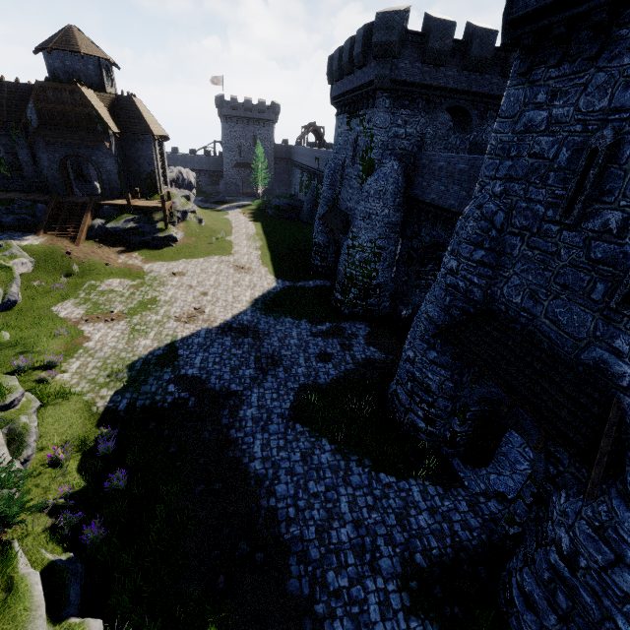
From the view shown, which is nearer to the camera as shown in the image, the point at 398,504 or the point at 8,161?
the point at 398,504

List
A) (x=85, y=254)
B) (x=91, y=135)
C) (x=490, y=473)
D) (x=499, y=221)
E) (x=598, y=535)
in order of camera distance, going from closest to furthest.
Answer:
(x=598, y=535)
(x=499, y=221)
(x=490, y=473)
(x=85, y=254)
(x=91, y=135)

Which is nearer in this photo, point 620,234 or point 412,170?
point 620,234

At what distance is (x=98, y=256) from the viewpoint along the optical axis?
26.0 metres

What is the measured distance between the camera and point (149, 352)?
54.5ft

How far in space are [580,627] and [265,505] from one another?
8.32m

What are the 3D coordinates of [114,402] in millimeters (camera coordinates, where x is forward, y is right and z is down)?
(13602, -8650, 3762)

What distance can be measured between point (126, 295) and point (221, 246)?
44.5 feet

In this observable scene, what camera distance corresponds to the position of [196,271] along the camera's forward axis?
27031 millimetres

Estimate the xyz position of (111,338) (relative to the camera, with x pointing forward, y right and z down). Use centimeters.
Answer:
(1747, -1127, 128)

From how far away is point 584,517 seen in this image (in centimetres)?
696

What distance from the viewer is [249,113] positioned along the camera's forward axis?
194 ft

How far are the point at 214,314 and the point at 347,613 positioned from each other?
16.6 m

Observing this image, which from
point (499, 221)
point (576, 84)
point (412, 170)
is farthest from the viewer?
point (412, 170)

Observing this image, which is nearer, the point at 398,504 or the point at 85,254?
the point at 398,504

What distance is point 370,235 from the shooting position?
2092 centimetres

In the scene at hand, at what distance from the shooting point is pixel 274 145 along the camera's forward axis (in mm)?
65062

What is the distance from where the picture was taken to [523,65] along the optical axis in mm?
8922

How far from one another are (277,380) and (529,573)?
37.6 feet

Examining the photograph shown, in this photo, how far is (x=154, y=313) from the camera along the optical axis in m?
20.2

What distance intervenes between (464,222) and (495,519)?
10254mm

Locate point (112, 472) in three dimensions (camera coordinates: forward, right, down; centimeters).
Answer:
(1079, -693, 541)

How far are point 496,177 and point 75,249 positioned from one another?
96.6 feet
